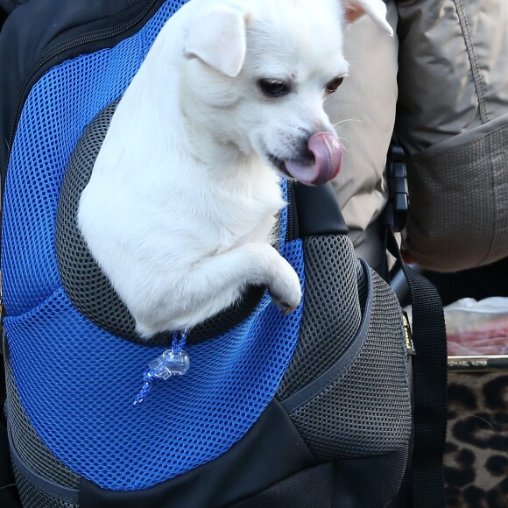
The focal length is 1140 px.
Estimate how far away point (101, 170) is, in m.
0.62
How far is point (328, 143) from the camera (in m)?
0.58
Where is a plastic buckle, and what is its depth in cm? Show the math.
Pixel: (397, 189)
Endpoints: (396, 144), (398, 231)
Size in pixels = sqrt((398 - 396)^2 + (231 - 144)^2) = 87 px
True size: about 6.0 cm
Depth = focal length * true size / size in pixels = 1140 * 6.0 / 87 = 78.6 cm
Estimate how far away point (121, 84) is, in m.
0.66
